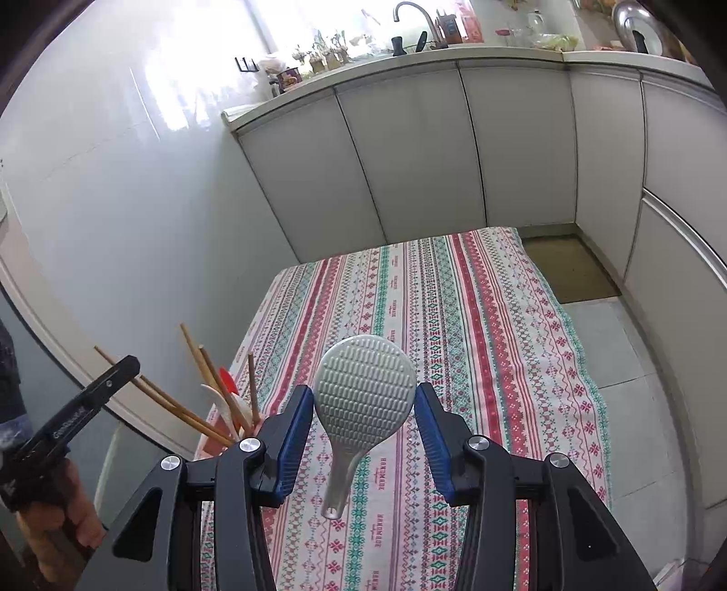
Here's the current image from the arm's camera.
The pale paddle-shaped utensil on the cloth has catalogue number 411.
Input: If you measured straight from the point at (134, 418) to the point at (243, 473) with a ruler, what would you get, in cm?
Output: 45.4
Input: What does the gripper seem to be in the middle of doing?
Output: It seems to be about to pick up, or to have just put down, a pale paddle-shaped utensil, perhaps as part of sorting utensils into the holder.
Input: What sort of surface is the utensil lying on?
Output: It is lying on a cloth with red, green and white patterned stripes.
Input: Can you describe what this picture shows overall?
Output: A black gripper is reaching over a striped, patterned cloth in a kitchen, with a pale paddle-shaped utensil with a textured head lying between its fingers. To the left is a holder full of utensils, and a hand holding another black device is partly visible at the edge. Behind are pale cabinets and a countertop with a faucet and various kitchen items.
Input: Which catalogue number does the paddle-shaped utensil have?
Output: Its catalogue number is 411.
